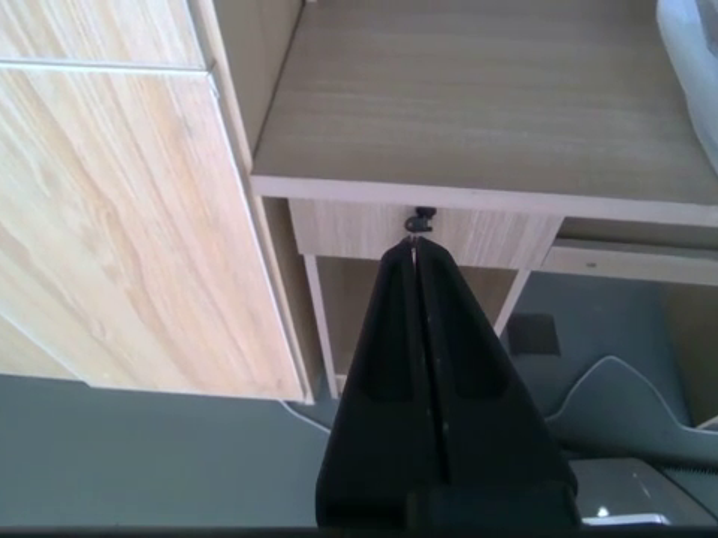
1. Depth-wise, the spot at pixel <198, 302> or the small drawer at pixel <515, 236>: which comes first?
That would be the small drawer at pixel <515, 236>.
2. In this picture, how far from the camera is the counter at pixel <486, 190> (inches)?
Approximately 17.6 in.
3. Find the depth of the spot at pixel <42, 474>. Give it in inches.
Estimated at 38.1 in.
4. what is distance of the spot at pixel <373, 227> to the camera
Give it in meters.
Estimated at 0.519 m.
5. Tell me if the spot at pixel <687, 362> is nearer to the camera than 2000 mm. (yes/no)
Yes.
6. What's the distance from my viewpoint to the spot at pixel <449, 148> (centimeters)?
I'd say 47.6 cm.
